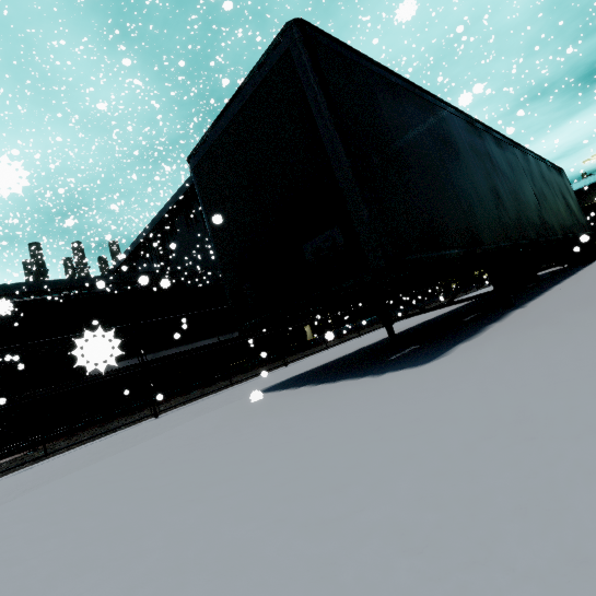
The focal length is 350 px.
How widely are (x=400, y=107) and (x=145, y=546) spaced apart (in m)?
5.25

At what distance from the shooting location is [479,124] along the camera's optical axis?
735 centimetres

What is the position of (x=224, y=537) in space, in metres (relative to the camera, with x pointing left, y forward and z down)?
(0.25, 1.21, 0.82)

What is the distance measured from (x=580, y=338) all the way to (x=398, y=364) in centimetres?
155

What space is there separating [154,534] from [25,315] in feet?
42.4

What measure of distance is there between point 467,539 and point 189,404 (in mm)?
8472

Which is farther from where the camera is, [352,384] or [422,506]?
[352,384]

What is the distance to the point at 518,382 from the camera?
1.91m

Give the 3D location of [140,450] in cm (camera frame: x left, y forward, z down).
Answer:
(156, 341, 149)

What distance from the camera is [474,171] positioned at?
19.8ft

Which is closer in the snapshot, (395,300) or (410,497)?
(410,497)

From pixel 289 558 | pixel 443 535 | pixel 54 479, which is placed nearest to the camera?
pixel 443 535

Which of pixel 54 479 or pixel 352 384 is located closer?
pixel 352 384

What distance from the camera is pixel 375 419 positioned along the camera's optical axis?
6.67ft

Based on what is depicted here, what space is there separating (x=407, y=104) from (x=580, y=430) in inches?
193

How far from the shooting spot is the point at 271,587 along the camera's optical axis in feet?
2.93

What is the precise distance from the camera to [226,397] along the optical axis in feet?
27.9

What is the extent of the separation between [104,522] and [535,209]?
9.78 metres

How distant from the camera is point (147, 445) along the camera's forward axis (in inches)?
140

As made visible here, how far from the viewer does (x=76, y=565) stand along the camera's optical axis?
4.33ft

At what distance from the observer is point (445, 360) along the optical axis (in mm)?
3049

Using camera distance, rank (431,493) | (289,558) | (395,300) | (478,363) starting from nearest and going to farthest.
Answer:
(289,558)
(431,493)
(478,363)
(395,300)

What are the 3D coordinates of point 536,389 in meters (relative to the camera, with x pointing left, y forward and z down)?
(-1.11, 1.71, 0.43)
